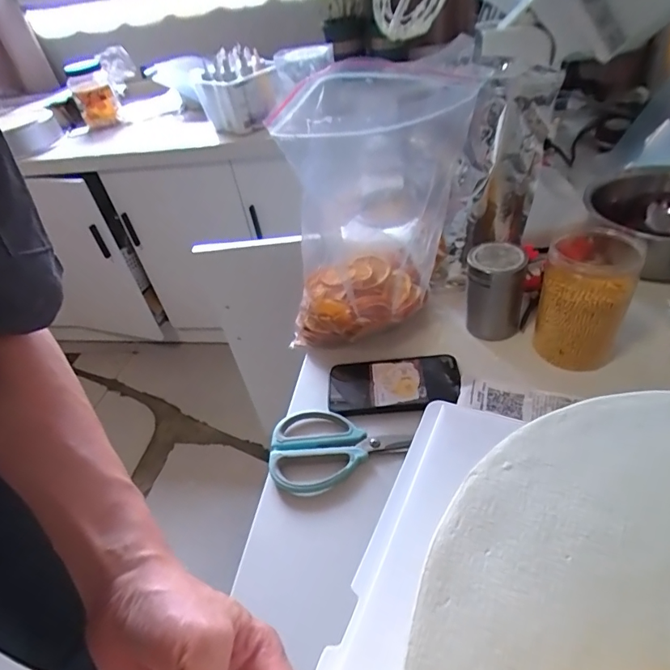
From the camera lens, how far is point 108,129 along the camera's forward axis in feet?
5.010

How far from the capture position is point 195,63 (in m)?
1.452

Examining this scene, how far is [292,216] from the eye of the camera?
126.3 centimetres

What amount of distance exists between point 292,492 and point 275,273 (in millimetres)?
819

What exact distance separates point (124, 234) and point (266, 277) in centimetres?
63.5

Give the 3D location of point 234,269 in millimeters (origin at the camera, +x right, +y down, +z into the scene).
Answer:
(-284, -183, 1308)

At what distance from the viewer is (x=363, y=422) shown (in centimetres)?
49.7

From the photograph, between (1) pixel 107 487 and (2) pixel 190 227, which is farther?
(2) pixel 190 227

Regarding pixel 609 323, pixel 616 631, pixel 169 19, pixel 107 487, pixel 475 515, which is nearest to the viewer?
pixel 616 631

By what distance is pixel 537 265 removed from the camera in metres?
0.649

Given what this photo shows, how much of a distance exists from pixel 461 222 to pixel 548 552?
1.603 feet

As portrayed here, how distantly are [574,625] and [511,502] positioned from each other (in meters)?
0.042

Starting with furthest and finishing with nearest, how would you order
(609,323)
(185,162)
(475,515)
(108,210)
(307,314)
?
1. (108,210)
2. (185,162)
3. (307,314)
4. (609,323)
5. (475,515)

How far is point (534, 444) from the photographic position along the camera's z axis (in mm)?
193

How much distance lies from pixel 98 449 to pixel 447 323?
444 mm

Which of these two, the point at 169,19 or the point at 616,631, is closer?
the point at 616,631

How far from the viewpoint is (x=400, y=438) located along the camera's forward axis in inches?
18.80

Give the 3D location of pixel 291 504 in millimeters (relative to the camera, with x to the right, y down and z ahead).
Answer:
(-42, 164, 449)

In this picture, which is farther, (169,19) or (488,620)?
(169,19)

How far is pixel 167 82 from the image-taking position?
152.3 centimetres

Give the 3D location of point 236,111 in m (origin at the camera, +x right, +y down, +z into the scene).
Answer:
(-0.264, -0.600, 1.246)

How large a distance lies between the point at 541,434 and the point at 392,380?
1.131ft

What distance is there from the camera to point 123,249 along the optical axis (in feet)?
5.092
